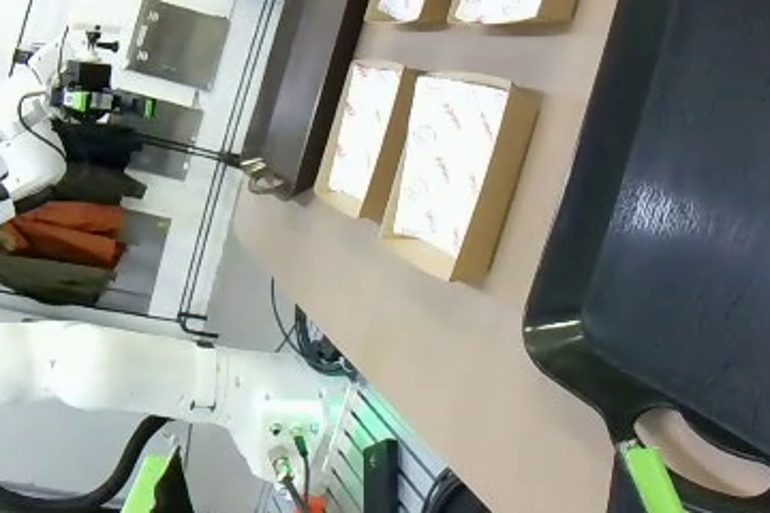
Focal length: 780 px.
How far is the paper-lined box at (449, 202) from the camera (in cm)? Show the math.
True span ≈ 15.3 cm
Edges: (432, 273), (482, 74)
Span in the image = √((482 - 432)² + (273 - 74)²) = 205 px
Distance from the camera = focal length × true span / span in the image = 780 × 15.3 / 205 = 58.2 cm
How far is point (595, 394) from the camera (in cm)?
39.0
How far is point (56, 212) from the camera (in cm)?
388.7
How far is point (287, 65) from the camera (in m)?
1.082
